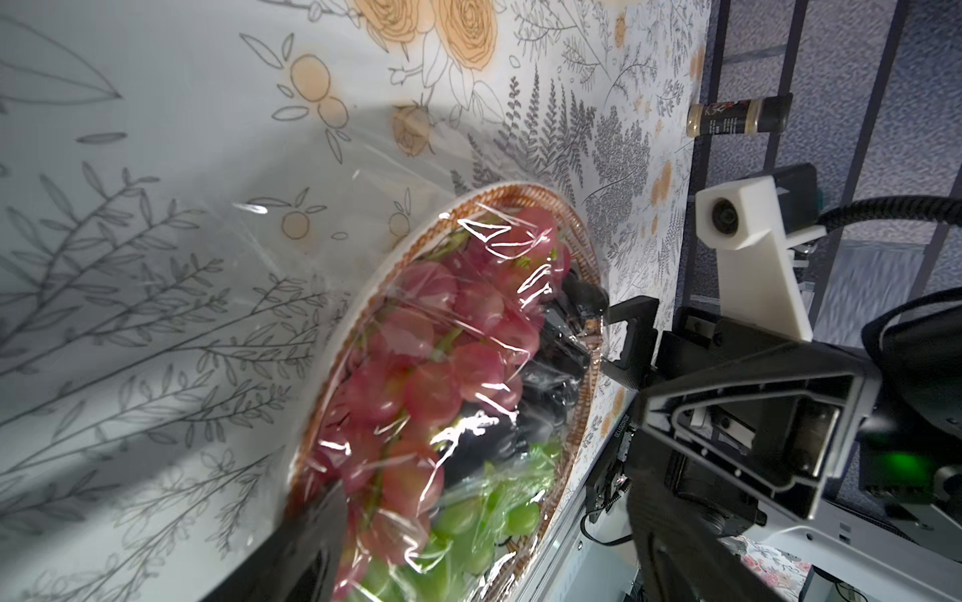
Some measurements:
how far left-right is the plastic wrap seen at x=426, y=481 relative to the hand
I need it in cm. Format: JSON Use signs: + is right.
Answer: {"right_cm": -1.8}
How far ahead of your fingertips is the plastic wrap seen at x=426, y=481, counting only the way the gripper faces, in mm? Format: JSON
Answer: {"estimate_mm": 5}
